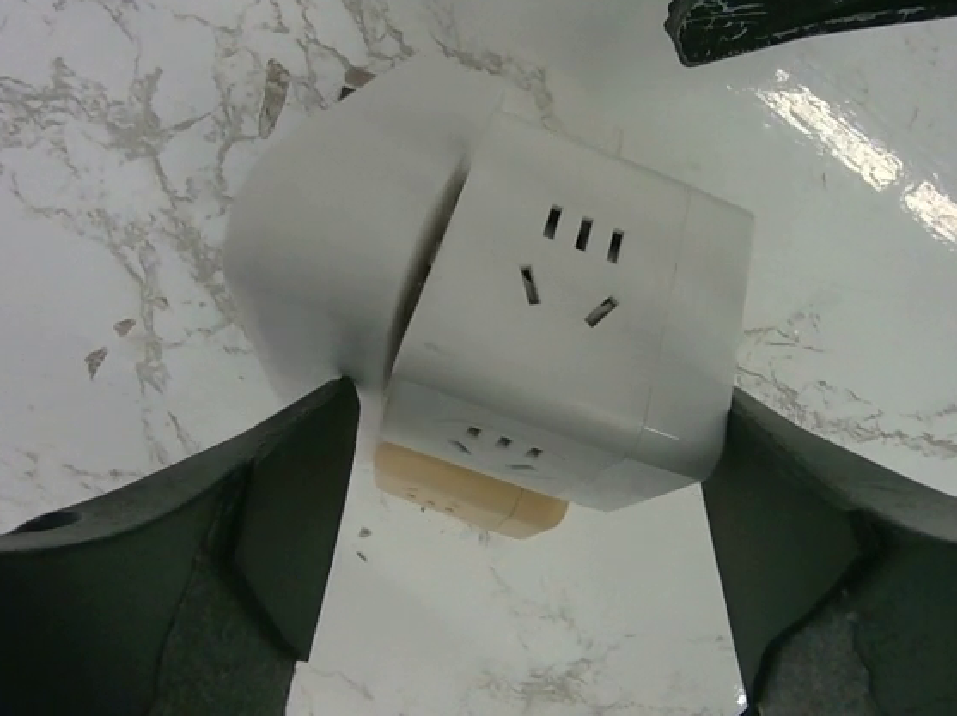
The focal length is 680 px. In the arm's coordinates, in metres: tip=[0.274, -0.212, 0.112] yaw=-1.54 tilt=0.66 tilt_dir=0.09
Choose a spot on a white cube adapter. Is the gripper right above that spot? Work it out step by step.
White cube adapter: pixel (533, 294)
Where the gripper would land: (522, 390)
Gap right in the picture ≈ 0.003 m
Gap up in the picture ≈ 0.026 m
Picture right, in the arm's axes = (cos(yaw), sin(yaw)) = (cos(-1.54), sin(-1.54)) = (0.031, -1.000)
Picture up, in the arm's axes = (-sin(yaw), cos(yaw)) = (1.000, 0.031)
Move = gap right × picture right + gap up × picture up = 0.003 × (0.031, -1.000) + 0.026 × (1.000, 0.031) = (0.026, -0.002) m
New position = tip + move = (0.274, -0.212) + (0.026, -0.002) = (0.300, -0.214) m
Distance to move = √(0.026² + (-0.002)²) = 0.026 m
Lined up (within 0.02 m)? 0.026 ≥ 0.02, so no
